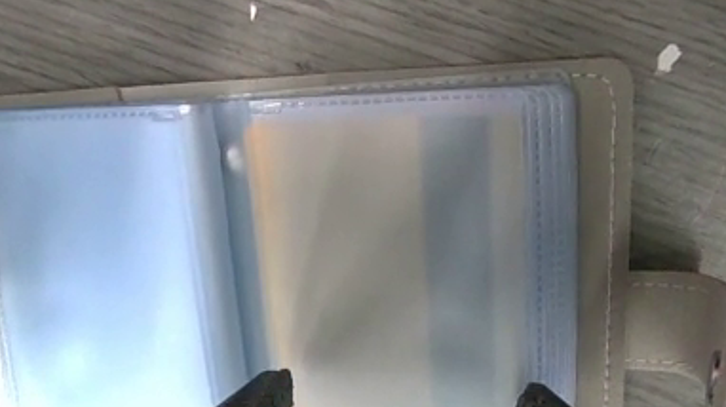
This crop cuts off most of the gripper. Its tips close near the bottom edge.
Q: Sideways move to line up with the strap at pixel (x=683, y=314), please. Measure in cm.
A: Just about 5.6 centimeters to the right.
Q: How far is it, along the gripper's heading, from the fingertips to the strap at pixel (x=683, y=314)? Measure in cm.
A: It's 1.1 centimeters.
